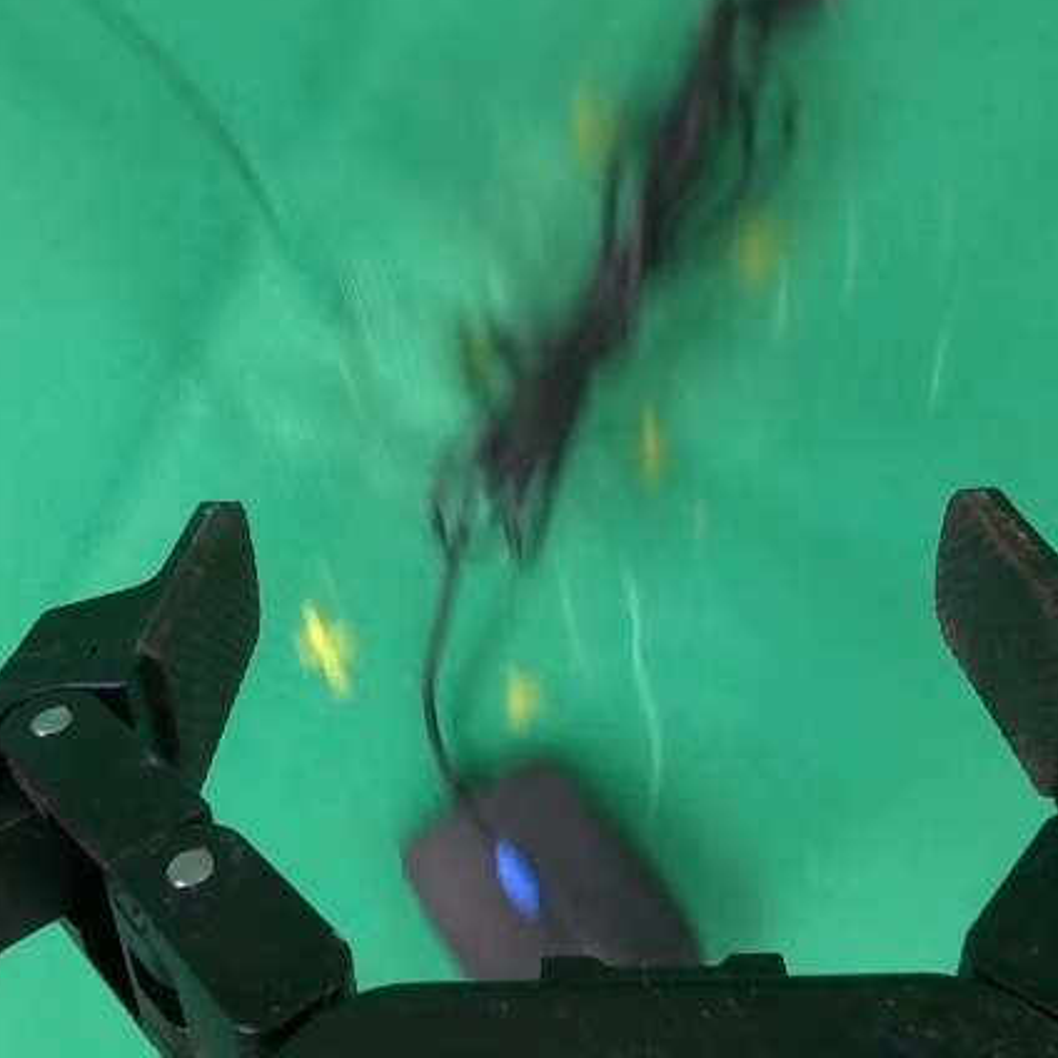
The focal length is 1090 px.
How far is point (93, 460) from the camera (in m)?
0.259
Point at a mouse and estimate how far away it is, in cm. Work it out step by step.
Location: (555, 872)
Endpoints: (460, 965), (630, 842)
Size in the image = √((630 − 460)² + (965 − 842)²) = 210 px
True size ≈ 6.1 cm
Depth = focal length × true size ÷ size in the image = 1090 × 6.1 ÷ 210 = 31.7 cm
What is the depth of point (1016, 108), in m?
0.302
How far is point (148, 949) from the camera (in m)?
0.079
